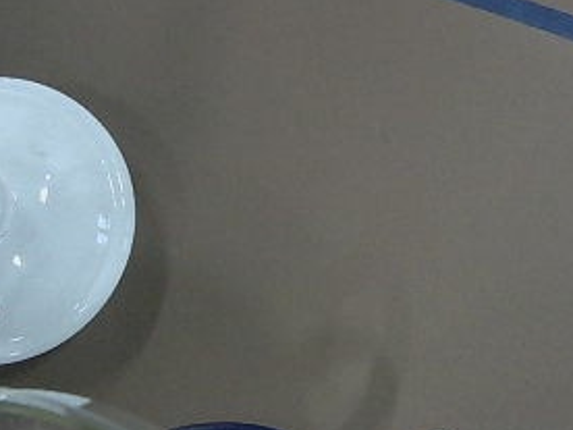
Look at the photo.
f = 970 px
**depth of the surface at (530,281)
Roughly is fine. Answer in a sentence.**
The distance from the camera to the surface at (530,281) comes out to 364 mm.

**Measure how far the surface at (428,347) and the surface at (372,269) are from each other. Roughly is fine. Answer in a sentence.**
The surface at (372,269) lies at a distance from the surface at (428,347) of about 36 mm.

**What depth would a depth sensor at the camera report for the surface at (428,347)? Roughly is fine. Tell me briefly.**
The surface at (428,347) is at a depth of 360 mm.

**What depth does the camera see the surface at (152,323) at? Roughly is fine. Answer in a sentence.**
The surface at (152,323) has a depth from the camera of 363 mm.

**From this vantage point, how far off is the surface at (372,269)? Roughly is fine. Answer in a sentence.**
Looking through the camera, the surface at (372,269) is about 365 mm away.

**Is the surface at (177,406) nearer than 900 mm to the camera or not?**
yes

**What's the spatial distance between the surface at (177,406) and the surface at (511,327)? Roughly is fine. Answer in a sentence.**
The distance separating the surface at (177,406) and the surface at (511,327) is roughly 127 mm.

